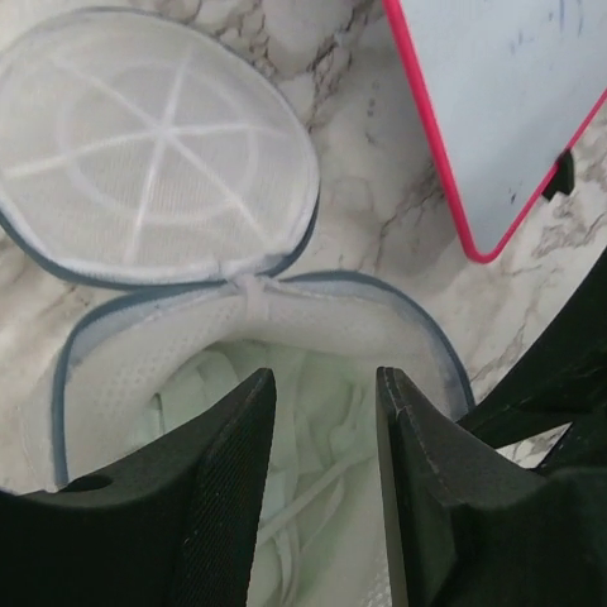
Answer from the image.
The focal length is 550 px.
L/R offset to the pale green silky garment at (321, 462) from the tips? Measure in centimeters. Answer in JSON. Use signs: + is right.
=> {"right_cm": -0.8}
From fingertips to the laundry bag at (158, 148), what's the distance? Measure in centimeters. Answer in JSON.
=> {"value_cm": 17.9}
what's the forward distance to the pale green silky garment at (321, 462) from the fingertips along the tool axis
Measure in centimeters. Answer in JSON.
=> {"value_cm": 4.3}
